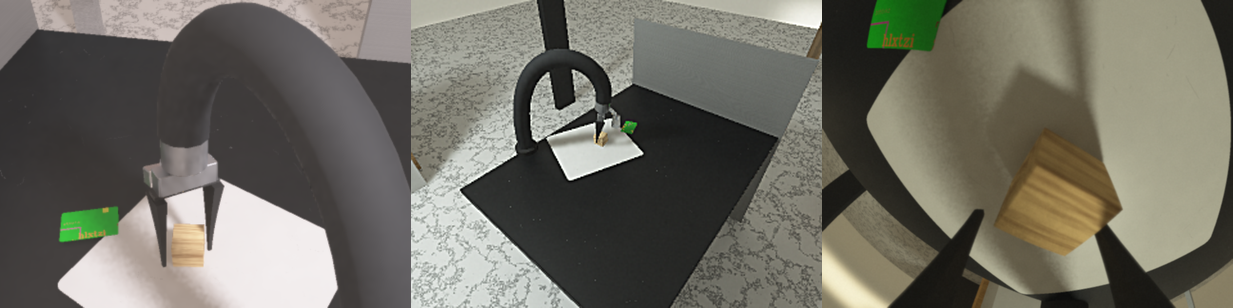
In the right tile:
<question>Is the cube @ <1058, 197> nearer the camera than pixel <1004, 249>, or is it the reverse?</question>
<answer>The cube @ <1058, 197>.</answer>
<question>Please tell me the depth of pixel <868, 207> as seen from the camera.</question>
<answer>148.1 cm.</answer>
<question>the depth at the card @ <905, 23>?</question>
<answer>7.7 cm.</answer>
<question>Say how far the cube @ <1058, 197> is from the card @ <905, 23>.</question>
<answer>14.5 cm.</answer>
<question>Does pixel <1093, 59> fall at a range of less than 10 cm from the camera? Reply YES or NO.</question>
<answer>YES.</answer>
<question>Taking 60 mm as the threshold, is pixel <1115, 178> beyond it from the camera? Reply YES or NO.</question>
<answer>YES.</answer>
